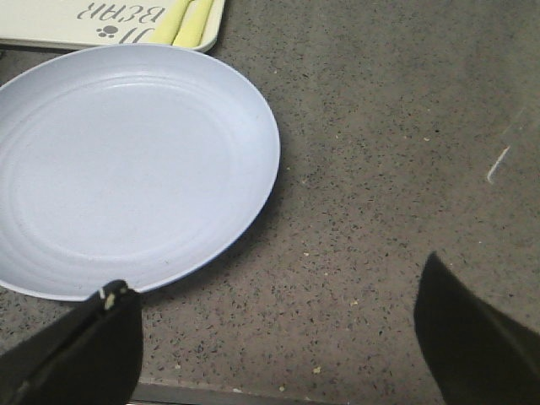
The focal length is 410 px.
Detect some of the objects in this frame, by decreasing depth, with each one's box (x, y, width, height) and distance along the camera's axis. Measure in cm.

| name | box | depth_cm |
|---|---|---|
| yellow plastic utensil | [149, 0, 43, 44] | 40.7 |
| yellow plastic utensil | [173, 0, 40, 48] | 40.1 |
| white plate | [0, 44, 279, 256] | 31.7 |

